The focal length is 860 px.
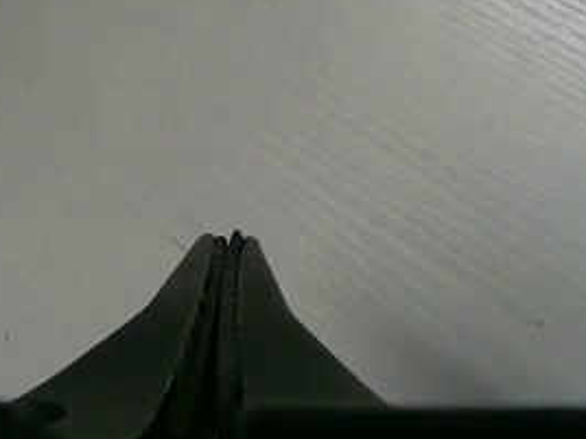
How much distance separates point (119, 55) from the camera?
311 mm

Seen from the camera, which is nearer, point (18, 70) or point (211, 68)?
point (211, 68)

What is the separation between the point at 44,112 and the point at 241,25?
0.09m

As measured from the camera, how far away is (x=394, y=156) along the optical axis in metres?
0.28

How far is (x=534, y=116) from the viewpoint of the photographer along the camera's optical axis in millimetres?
260

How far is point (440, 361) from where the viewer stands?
0.28 m

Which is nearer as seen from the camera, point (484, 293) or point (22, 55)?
point (484, 293)

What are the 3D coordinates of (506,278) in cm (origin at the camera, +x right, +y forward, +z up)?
(6.5, 26.6, -1.8)

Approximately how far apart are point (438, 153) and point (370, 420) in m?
0.24

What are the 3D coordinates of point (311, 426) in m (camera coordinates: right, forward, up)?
(0.001, 0.034, -0.008)

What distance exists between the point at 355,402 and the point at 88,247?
0.829 ft

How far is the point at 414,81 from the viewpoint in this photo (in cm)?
27.3

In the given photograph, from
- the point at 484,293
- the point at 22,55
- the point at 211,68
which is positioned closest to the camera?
the point at 484,293

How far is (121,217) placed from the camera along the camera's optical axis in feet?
1.03

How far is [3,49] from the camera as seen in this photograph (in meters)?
0.33

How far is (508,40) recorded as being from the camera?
262 millimetres

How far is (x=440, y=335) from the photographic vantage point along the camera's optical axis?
0.27m

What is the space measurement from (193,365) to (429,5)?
8.00 inches

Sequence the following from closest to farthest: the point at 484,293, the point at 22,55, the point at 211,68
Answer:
the point at 484,293 < the point at 211,68 < the point at 22,55

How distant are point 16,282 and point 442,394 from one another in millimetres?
168

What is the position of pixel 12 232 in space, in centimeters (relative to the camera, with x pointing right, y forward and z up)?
(-11.0, 33.2, -0.5)

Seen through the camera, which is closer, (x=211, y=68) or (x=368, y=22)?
(x=368, y=22)

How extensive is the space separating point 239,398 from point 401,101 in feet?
0.67
